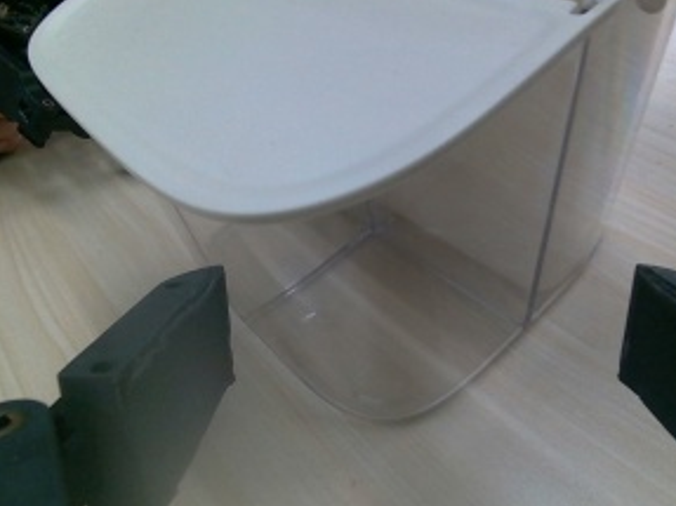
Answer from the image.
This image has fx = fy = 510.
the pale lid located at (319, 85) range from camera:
116 mm
